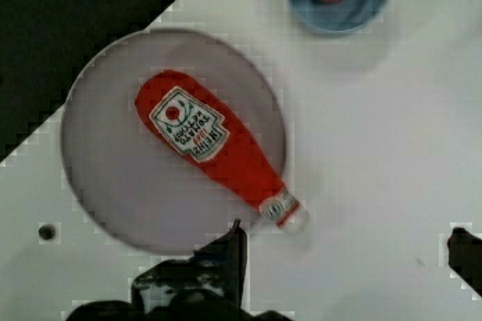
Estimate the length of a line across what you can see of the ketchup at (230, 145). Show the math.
Physical size ≈ 5.9 cm
Edges: (207, 174), (245, 128)
Apparent size = sqrt((245 - 207)^2 + (174 - 128)^2) = 60 px
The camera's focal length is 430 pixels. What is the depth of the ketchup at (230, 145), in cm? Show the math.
Distance from the camera = focal length * physical size / apparent size = 430 * 5.9 / 60 = 42.3 cm
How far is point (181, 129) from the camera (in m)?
0.417
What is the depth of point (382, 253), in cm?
46.1
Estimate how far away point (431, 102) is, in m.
0.471
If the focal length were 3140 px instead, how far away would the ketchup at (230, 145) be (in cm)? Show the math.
Distance from the camera = focal length * physical size / apparent size = 3140 * 5.9 / 60 = 308.8 cm
